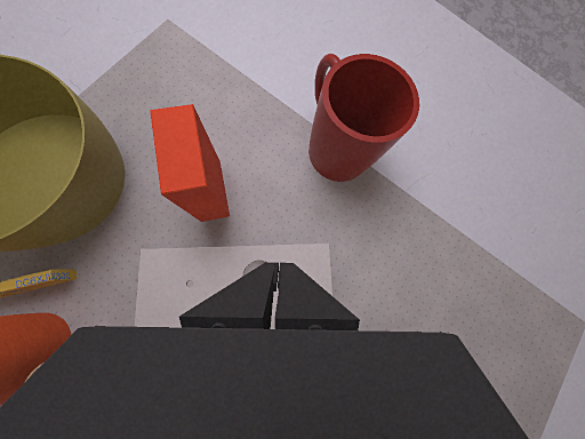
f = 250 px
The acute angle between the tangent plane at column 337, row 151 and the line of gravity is 1°.
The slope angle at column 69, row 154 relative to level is 0°.
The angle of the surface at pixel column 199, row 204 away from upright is 0°.
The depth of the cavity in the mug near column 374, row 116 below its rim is 8.7cm.
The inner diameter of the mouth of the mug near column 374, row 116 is 6.9cm.
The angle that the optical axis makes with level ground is 78°.
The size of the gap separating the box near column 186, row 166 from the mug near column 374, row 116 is 9.5cm.
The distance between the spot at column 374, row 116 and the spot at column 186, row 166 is 19.0cm.
